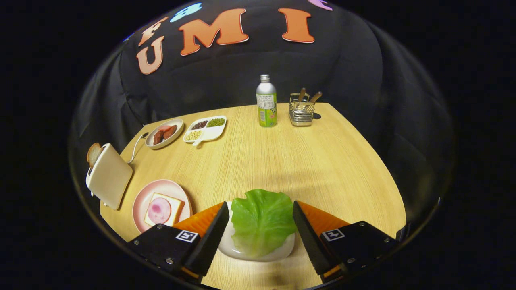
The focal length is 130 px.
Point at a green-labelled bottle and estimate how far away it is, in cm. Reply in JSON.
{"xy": [266, 102], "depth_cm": 36.8}
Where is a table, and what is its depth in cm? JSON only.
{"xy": [281, 160], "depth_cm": 31.8}
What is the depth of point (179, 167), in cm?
33.1
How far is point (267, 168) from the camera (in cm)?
30.4
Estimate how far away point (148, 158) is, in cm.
37.5
